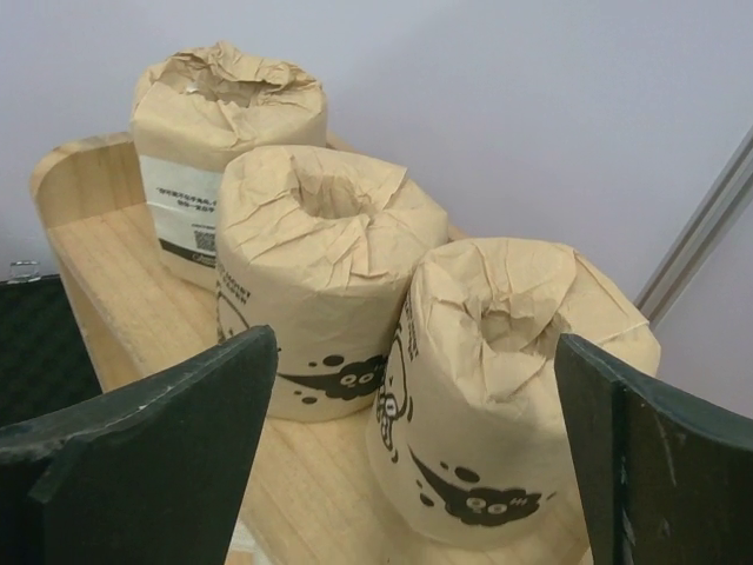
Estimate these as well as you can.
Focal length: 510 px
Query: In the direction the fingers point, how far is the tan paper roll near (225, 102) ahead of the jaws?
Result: 0.18 meters
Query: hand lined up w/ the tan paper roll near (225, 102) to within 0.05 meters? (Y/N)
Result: N
